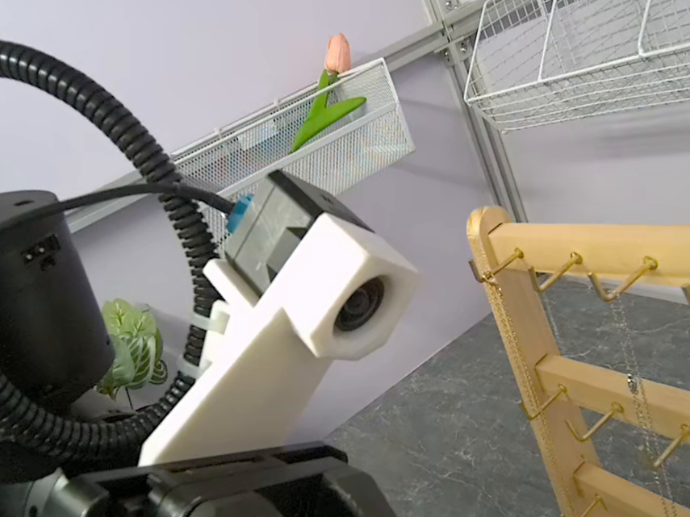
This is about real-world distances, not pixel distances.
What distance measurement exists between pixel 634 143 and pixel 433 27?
1.023 feet

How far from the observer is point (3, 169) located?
0.632 meters

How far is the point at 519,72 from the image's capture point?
724 mm

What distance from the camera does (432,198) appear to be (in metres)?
0.832

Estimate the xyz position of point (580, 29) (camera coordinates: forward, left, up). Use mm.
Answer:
(614, -268, 238)

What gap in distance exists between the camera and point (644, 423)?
23.3 cm

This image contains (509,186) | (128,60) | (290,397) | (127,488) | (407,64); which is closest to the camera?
(127,488)

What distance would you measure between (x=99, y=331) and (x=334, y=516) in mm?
98

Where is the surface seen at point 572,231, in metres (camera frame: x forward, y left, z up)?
(0.261, -0.113, 0.012)

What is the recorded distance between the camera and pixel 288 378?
0.147m

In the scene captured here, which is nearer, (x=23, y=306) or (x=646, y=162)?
(x=23, y=306)

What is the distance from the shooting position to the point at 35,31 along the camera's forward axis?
635 mm

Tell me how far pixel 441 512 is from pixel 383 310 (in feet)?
1.462

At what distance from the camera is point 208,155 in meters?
0.681

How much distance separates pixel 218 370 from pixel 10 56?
0.296 ft

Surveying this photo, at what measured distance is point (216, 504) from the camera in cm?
12.1

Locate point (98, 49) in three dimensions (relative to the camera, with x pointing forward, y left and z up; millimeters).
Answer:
(656, 270, 213)

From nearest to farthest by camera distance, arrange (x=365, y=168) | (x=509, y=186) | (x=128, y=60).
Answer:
(x=365, y=168) → (x=128, y=60) → (x=509, y=186)

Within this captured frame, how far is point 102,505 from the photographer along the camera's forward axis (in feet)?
0.392

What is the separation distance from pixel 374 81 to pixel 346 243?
0.545 metres

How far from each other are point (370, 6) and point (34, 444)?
0.723 metres

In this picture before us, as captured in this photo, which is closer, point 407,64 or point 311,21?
point 311,21

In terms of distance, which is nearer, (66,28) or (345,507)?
(345,507)
